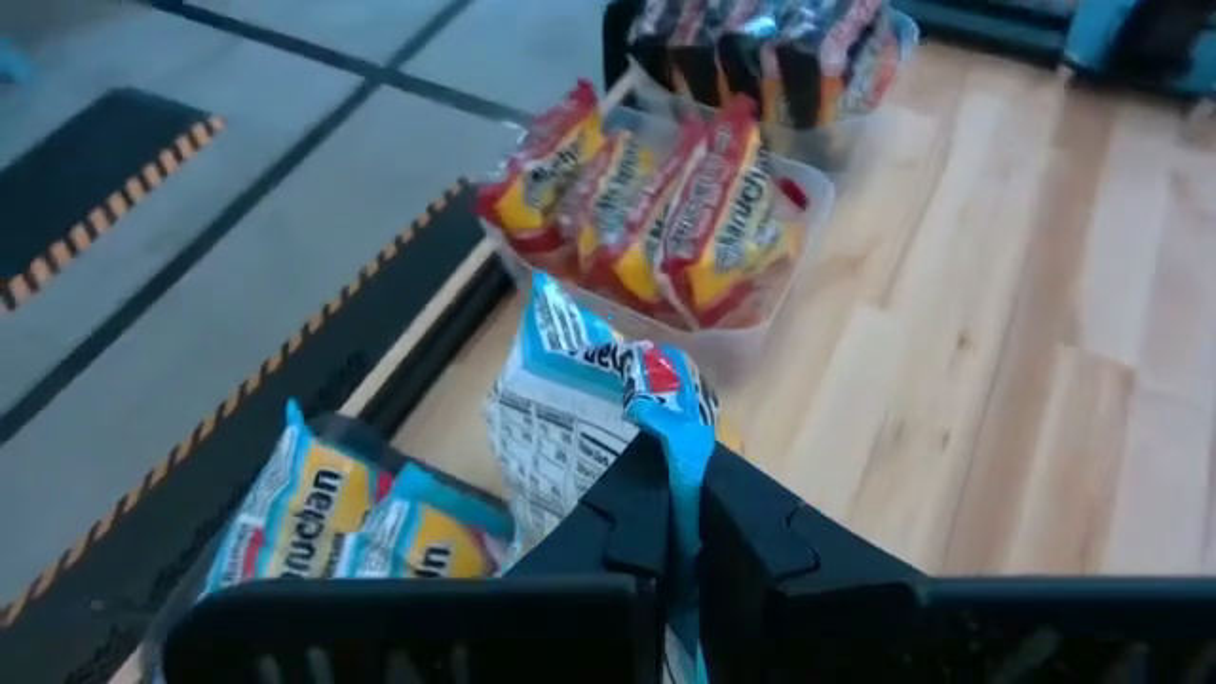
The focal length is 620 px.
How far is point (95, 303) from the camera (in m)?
1.564
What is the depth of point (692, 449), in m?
0.090
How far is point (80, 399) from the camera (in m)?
1.409
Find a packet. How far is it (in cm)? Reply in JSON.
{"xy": [728, 247], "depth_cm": 33.8}
